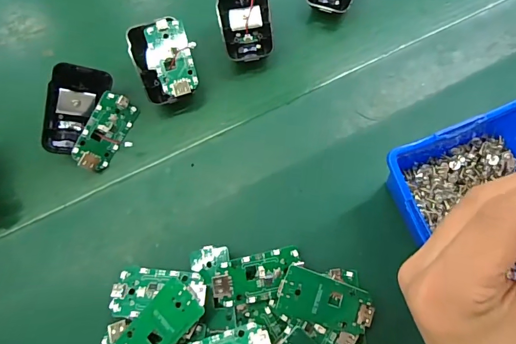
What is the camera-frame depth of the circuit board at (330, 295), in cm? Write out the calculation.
Edge pixels: (278, 287), (373, 317)
Real span parallel to the image plane ≈ 6.6 cm
Span in pixels = √((373 − 278)² + (317 − 287)²) = 100 px
Focal length ≈ 390 px
Distance = focal length × real span / span in pixels = 390 × 6.6 / 100 = 25.7 cm
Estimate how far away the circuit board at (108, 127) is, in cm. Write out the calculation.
Edge pixels: (127, 97), (87, 170)
Real span parallel to the image plane ≈ 6.7 cm
Span in pixels = √((127 − 87)² + (170 − 97)²) = 83 px
Distance = focal length × real span / span in pixels = 390 × 6.7 / 83 = 31.5 cm
